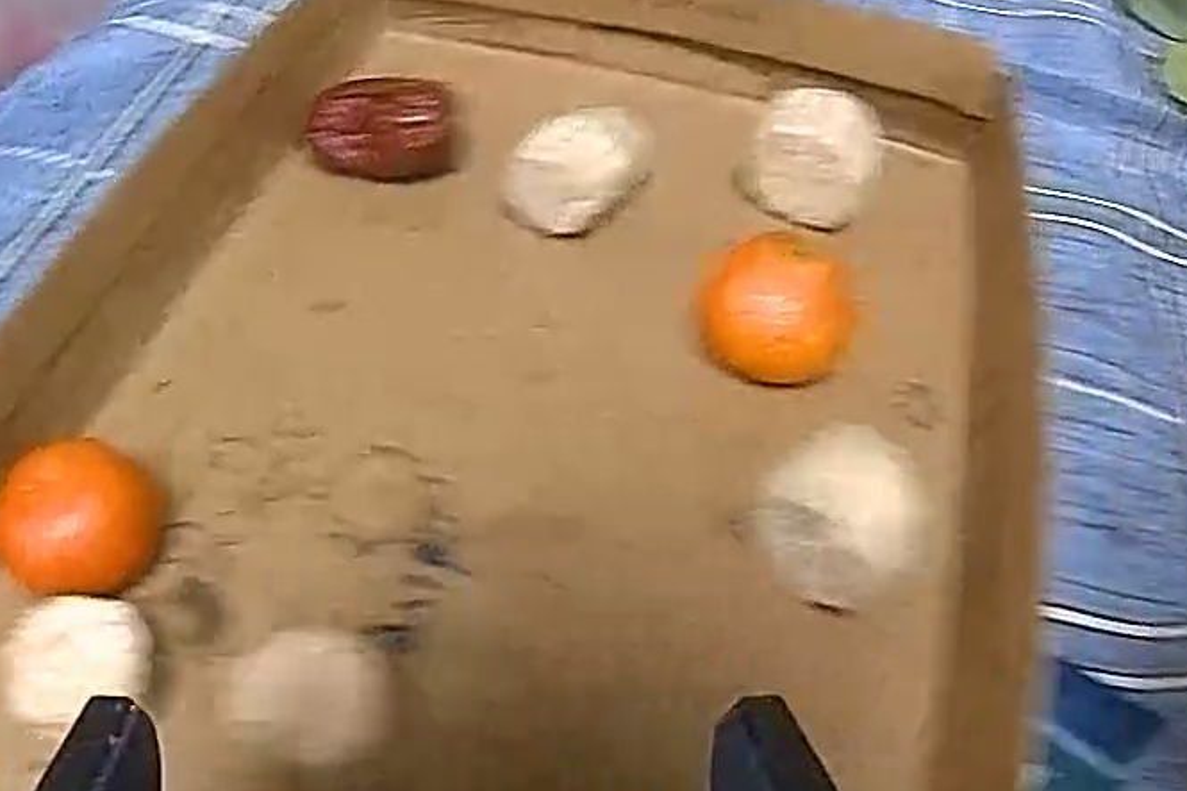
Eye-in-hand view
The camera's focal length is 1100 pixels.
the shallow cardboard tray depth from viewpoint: 20 cm.
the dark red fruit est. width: 3 cm.
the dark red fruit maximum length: 4 cm.
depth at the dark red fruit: 28 cm.
